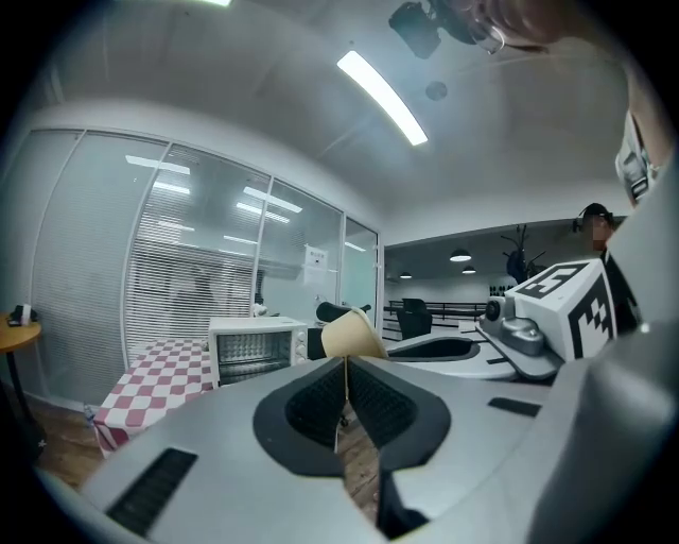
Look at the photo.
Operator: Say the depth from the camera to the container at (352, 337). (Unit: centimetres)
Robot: About 20.2cm.
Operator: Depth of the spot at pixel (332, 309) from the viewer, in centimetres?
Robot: About 86.7cm.
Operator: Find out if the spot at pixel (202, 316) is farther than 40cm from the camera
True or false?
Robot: True.
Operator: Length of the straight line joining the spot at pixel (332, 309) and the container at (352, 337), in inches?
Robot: About 26.7in.
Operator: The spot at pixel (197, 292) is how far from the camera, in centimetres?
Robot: About 99.8cm.
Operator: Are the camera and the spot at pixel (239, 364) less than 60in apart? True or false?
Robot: True.
